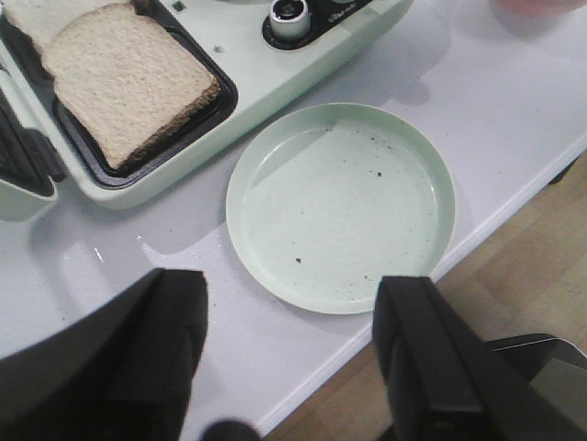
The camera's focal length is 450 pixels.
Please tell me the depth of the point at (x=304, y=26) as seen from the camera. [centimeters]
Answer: approximately 37.4 centimetres
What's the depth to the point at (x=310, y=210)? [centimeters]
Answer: approximately 37.9 centimetres
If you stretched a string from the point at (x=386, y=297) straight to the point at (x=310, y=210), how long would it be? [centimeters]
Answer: approximately 27.6 centimetres
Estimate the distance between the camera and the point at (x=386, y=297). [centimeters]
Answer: approximately 10.3 centimetres
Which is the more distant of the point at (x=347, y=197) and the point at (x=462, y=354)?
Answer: the point at (x=347, y=197)
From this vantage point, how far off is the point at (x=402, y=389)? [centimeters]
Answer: approximately 8.9 centimetres
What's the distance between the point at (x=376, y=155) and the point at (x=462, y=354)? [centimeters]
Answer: approximately 31.9 centimetres
